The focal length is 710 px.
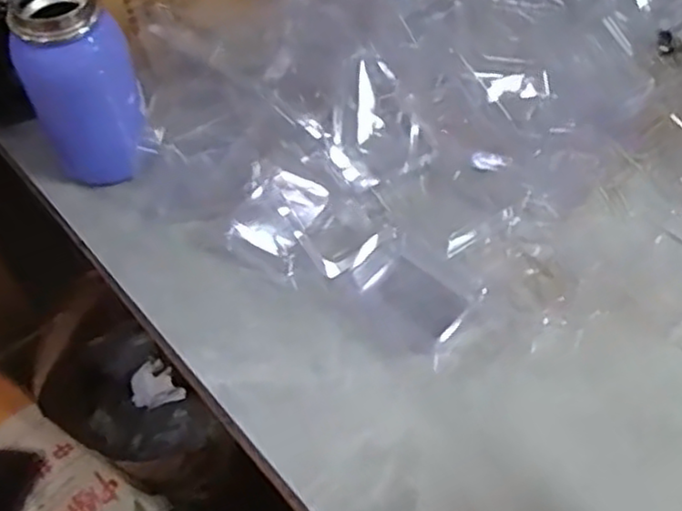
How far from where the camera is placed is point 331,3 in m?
0.621

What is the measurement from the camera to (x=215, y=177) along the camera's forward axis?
55.6 centimetres

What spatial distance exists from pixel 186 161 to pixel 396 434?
27.8 cm

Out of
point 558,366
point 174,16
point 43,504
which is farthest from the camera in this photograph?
point 43,504

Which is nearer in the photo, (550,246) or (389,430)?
(389,430)

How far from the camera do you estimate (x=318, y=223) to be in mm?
534

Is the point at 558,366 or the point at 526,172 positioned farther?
the point at 526,172

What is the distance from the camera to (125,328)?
836 mm

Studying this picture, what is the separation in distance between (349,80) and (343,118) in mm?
29

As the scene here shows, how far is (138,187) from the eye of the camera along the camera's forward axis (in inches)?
22.46

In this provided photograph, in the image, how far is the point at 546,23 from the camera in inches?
22.96

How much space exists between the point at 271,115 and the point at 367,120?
0.250ft

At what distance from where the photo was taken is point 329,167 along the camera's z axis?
0.540m

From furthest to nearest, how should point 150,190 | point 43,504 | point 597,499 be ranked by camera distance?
point 43,504 > point 150,190 > point 597,499

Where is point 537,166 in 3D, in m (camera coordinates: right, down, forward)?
(0.152, -0.069, 0.546)

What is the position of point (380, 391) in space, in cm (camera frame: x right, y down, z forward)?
(2.5, 8.8, 46.0)

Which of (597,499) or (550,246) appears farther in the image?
(550,246)

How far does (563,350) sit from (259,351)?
20.1 centimetres

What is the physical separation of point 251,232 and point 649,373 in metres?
0.293

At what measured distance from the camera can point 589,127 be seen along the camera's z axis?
0.563 meters

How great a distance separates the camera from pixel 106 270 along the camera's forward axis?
0.523 m

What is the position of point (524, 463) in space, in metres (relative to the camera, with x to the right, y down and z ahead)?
(0.111, 0.125, 0.427)

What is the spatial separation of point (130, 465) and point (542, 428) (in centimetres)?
44.2
